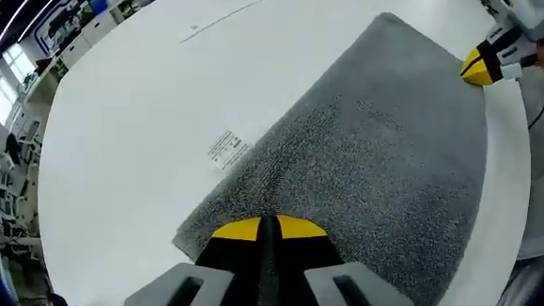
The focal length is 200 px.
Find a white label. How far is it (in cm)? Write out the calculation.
Location: (225, 152)
Opposite edges: (215, 162), (239, 138)
Apparent size = sqrt((239 - 215)^2 + (162 - 138)^2) = 34 px
Actual size: about 2.5 cm
Depth = focal length * actual size / apparent size = 200 * 2.5 / 34 = 14.7 cm
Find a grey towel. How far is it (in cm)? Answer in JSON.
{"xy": [376, 156], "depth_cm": 12.3}
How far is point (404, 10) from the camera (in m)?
0.284
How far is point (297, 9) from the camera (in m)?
0.299
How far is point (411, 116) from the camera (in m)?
0.136
